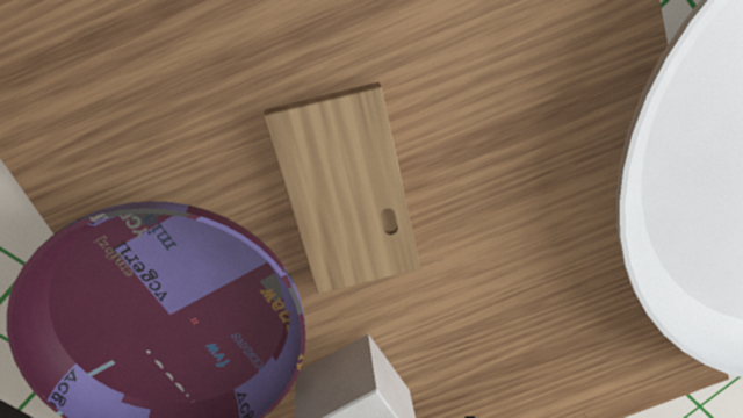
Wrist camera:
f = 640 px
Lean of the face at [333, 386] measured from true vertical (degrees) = 0
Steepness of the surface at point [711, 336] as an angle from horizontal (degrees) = 44
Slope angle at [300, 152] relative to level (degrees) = 0
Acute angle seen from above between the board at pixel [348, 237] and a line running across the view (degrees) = 78
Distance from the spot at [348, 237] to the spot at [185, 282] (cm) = 8
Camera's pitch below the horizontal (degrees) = 65
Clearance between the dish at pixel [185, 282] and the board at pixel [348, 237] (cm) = 1
